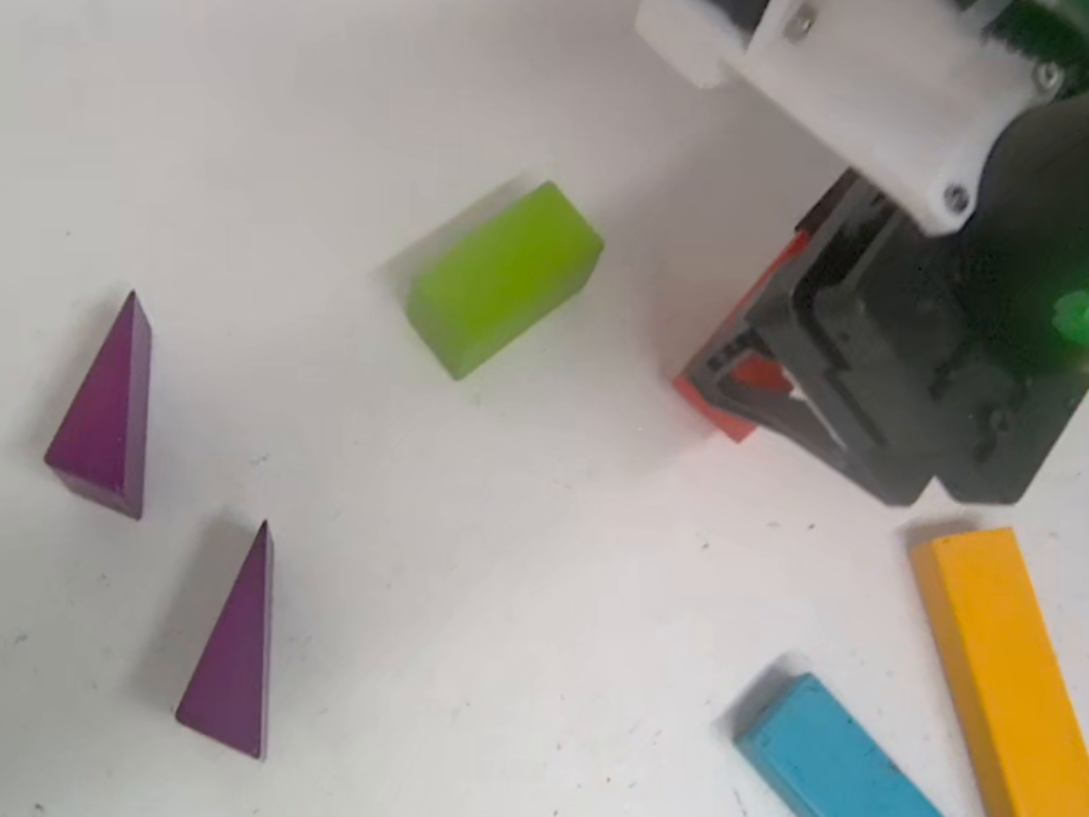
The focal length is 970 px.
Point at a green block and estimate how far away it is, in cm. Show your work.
Position in the image: (507, 274)
Edges: (423, 338), (581, 218)
Apparent size = sqrt((581 - 423)^2 + (338 - 218)^2) = 198 px
Real size ≈ 6.5 cm
Distance = focal length * real size / apparent size = 970 * 6.5 / 198 = 31.8 cm
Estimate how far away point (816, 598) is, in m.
0.319
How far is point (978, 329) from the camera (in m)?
0.216
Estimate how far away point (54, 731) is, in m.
0.292
